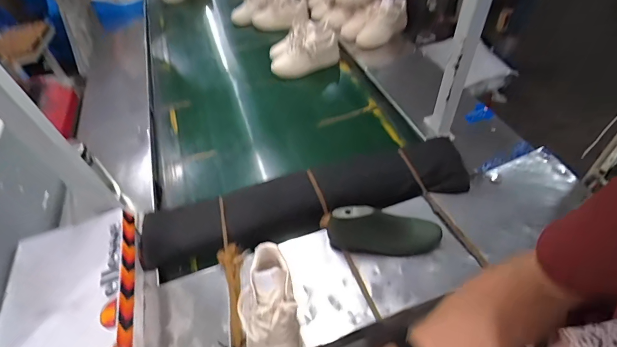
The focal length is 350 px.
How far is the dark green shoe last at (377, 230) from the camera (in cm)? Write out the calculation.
Opposite edges: (326, 225), (442, 237)
Physical size ≈ 25.1 cm
Size in the image = sqrt((442 - 326)^2 + (237 - 225)^2) = 117 px
Distance from the camera = focal length * physical size / size in the image = 350 * 25.1 / 117 = 75.1 cm
